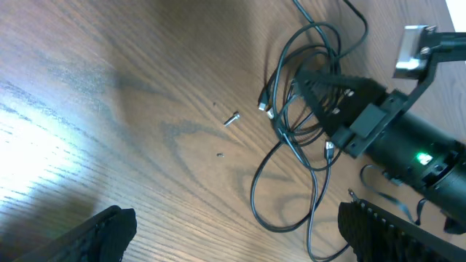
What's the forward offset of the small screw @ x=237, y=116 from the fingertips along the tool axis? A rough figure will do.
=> 21 centimetres
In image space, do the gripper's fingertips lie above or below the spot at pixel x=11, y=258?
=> above
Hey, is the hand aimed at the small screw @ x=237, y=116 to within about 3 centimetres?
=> nope
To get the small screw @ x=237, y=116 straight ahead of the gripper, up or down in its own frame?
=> down
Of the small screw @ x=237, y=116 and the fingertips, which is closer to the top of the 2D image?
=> the small screw @ x=237, y=116
